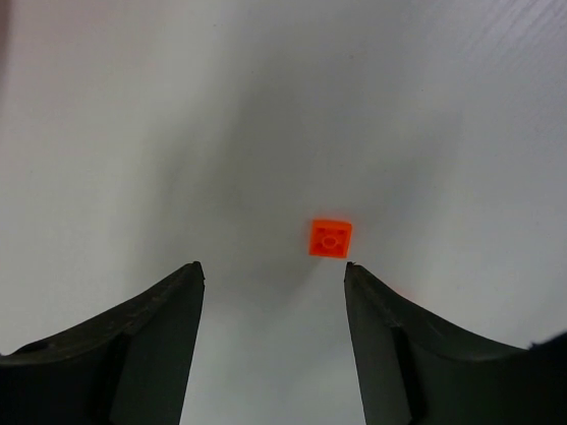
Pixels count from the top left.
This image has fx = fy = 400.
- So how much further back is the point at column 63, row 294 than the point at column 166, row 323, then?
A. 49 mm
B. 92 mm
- B. 92 mm
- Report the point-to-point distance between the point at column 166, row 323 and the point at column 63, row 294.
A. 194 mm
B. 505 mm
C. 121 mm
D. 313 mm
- C. 121 mm
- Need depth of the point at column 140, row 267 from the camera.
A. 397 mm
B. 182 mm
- B. 182 mm
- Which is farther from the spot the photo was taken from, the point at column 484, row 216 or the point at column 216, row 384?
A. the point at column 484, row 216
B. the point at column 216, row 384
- B. the point at column 216, row 384
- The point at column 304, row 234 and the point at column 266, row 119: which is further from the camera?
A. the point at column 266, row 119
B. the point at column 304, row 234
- B. the point at column 304, row 234
